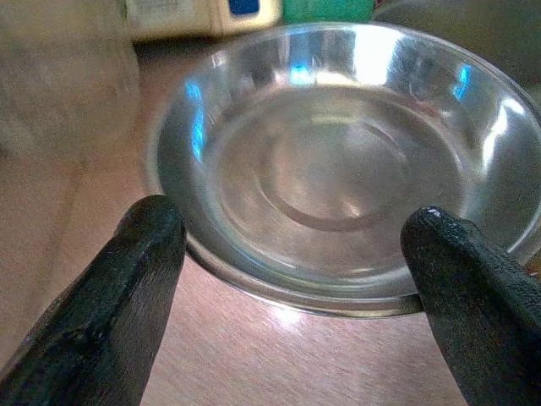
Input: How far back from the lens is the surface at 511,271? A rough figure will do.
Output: 7 cm
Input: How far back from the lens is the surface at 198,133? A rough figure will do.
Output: 17 cm
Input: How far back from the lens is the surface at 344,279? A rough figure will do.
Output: 13 cm
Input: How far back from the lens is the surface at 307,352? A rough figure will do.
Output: 12 cm
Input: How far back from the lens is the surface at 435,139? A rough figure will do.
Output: 17 cm
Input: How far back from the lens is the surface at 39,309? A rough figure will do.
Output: 14 cm
